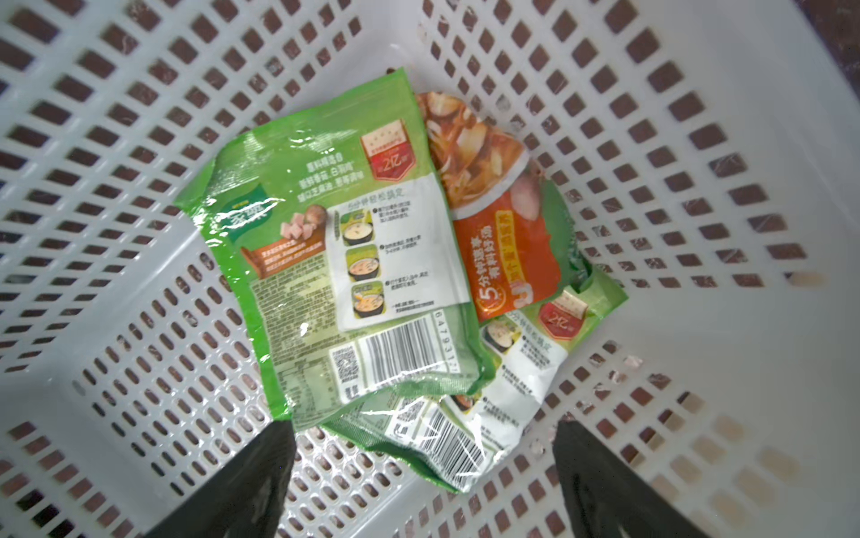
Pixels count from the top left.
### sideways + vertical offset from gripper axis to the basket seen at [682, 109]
Right by 7.7 centimetres, up by 8.6 centimetres.

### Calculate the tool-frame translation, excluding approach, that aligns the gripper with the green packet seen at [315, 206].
Left by 5.7 centimetres, up by 4.3 centimetres.

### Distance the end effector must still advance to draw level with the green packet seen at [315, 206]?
About 9.1 centimetres.

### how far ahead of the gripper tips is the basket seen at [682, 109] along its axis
About 3.8 centimetres.

